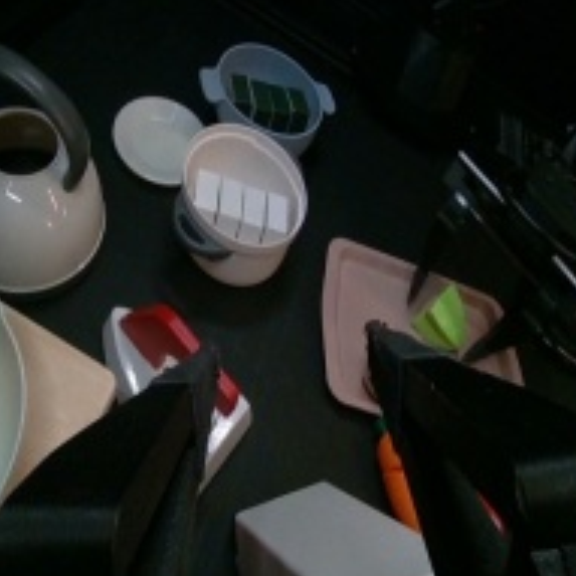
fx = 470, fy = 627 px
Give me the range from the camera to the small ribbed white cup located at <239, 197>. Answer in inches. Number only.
16.4

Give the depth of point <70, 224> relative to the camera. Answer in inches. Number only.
13.5

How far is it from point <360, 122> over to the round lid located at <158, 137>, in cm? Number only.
25.5

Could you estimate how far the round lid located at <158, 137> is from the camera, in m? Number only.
0.469

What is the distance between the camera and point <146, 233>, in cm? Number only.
41.2

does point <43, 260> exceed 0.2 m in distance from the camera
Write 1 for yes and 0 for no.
1

